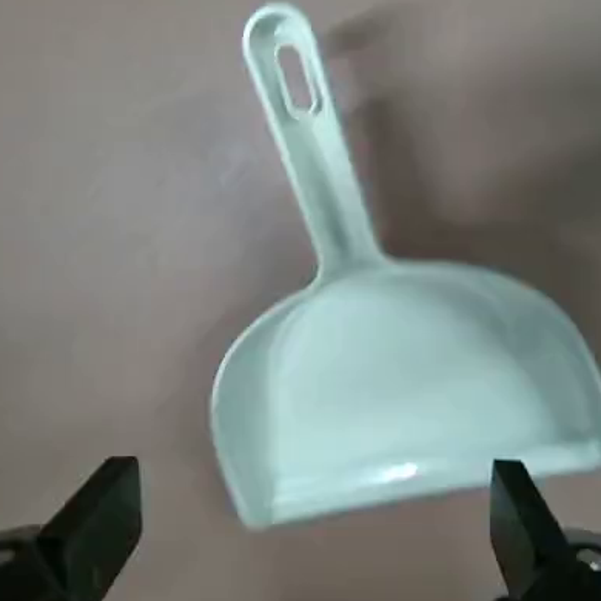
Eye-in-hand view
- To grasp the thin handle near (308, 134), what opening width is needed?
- 3.4 cm
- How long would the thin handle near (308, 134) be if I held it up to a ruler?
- 14.6 cm
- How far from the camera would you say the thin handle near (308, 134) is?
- 31.7 cm
